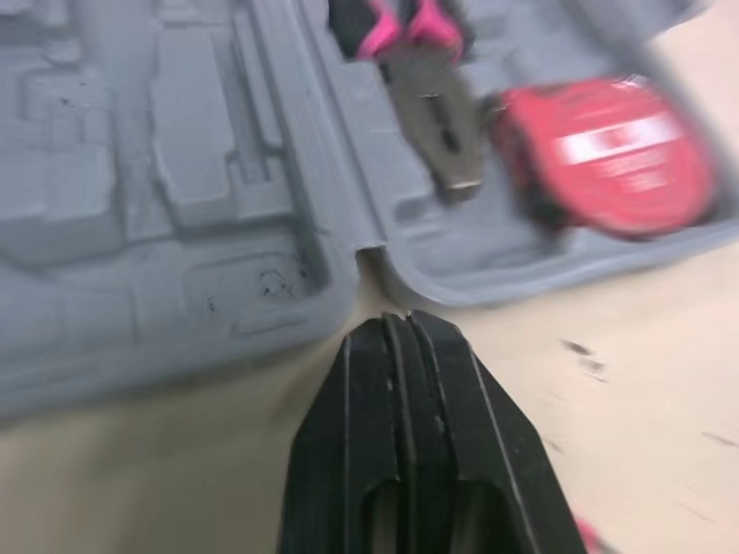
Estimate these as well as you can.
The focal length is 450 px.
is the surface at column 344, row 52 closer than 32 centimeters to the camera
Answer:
yes
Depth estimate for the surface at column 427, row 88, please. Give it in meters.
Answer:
approximately 0.133 meters
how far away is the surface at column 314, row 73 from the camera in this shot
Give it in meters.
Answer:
approximately 0.125 meters
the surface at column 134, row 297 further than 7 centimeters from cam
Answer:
yes
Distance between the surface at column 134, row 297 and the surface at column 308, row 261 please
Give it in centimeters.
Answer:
approximately 3.9 centimeters
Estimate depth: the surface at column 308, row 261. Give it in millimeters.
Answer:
approximately 109 millimeters
